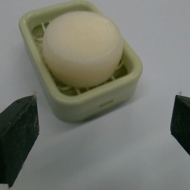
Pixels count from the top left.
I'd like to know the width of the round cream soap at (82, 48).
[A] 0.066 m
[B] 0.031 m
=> A
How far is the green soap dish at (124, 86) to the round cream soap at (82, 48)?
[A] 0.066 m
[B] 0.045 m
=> B
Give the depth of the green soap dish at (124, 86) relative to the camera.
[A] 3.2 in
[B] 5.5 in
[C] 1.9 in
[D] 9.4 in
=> B
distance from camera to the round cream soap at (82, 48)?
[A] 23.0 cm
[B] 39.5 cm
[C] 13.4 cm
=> C
